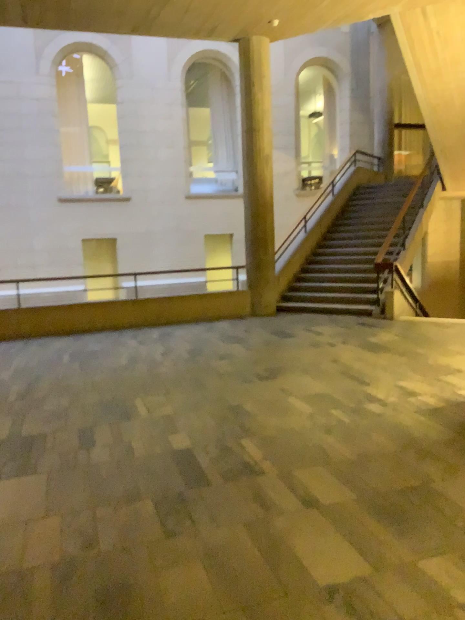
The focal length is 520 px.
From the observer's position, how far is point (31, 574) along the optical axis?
7.80ft

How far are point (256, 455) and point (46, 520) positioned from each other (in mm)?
1400

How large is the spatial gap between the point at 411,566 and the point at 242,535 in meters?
0.81

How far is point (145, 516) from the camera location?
2846mm

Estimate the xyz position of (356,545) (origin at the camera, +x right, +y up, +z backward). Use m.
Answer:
(0.60, -1.17, -2.52)

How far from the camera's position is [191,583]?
2291mm

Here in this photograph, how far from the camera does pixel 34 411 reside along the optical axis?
4.50 m

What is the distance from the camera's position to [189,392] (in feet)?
16.2

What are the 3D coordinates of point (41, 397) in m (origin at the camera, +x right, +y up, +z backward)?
(-1.78, -0.88, -4.84)

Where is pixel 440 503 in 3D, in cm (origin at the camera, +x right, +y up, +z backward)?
(115, -110, -285)

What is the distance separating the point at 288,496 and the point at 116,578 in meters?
1.08

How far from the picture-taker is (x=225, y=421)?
4.20 meters

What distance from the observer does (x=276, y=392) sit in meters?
4.89

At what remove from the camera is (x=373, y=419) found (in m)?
4.15

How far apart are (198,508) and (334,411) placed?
5.92 feet

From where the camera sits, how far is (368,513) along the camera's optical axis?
2.78 m
